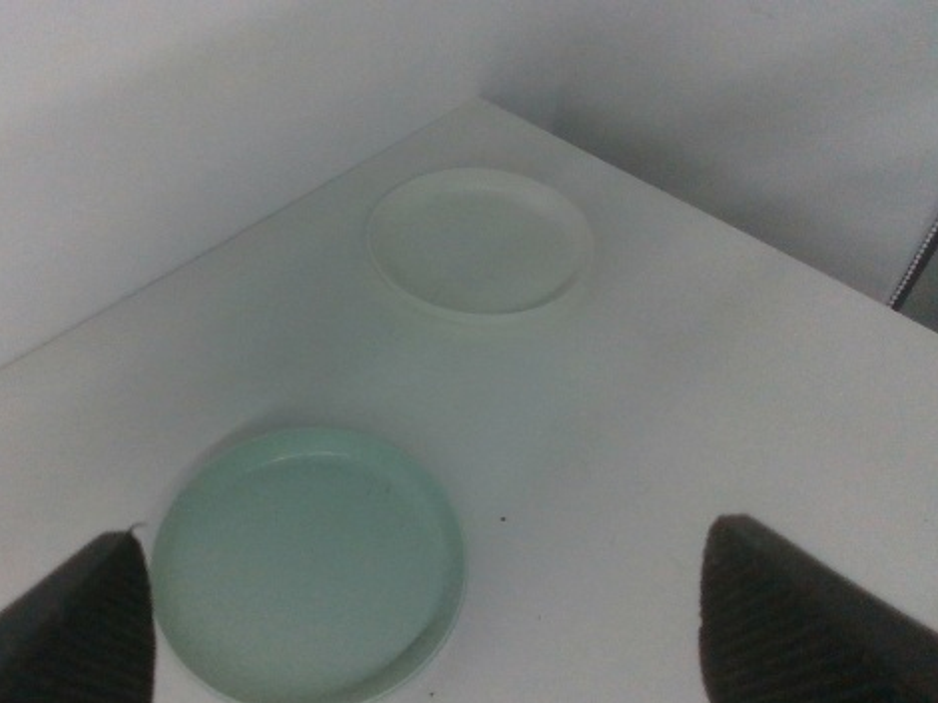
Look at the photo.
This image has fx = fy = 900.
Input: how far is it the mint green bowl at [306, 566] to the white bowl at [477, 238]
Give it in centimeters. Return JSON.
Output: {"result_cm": 33.4}
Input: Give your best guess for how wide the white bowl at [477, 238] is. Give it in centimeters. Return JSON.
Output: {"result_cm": 18.8}
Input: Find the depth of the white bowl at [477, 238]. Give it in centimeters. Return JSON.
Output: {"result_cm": 77.3}
